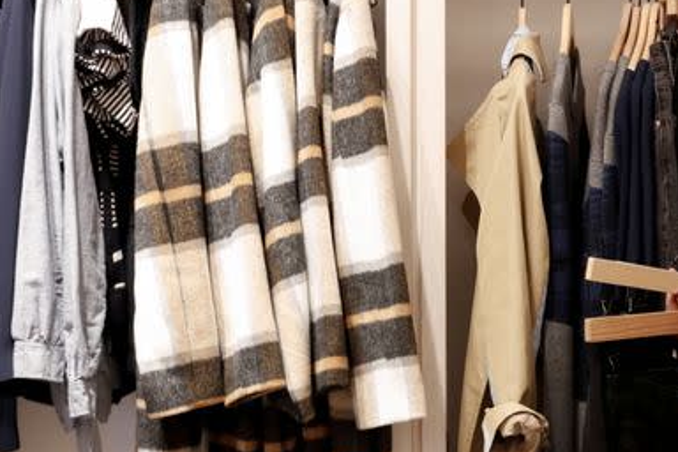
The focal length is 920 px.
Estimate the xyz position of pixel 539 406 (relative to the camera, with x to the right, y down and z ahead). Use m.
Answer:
(0.33, 0.30, 1.46)

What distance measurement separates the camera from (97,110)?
1.43 meters

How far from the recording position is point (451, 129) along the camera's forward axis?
1.84 metres

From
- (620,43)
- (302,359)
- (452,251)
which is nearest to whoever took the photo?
(302,359)

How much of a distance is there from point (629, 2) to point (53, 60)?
0.96 metres

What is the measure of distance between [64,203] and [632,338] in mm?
847

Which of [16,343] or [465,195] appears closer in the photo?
[16,343]

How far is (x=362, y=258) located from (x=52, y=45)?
0.56m

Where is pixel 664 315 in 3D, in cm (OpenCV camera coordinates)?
(47, 13, 126)

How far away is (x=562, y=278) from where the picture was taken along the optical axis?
4.81 ft

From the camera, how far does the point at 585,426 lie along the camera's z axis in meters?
1.30

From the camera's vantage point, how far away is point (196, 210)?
1314 millimetres

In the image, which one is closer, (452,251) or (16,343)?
(16,343)

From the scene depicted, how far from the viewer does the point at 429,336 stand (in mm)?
1391

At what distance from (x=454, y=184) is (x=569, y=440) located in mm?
597

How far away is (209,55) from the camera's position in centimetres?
135

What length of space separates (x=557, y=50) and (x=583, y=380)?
720 millimetres

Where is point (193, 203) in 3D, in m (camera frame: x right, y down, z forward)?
(-0.20, -0.03, 1.31)

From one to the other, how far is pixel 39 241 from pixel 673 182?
37.4 inches

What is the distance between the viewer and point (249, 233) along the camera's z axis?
4.21 feet

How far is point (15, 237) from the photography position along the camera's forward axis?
1.38m

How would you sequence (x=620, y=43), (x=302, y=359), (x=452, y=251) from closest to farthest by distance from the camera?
(x=302, y=359)
(x=620, y=43)
(x=452, y=251)

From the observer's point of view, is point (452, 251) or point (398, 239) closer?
point (398, 239)
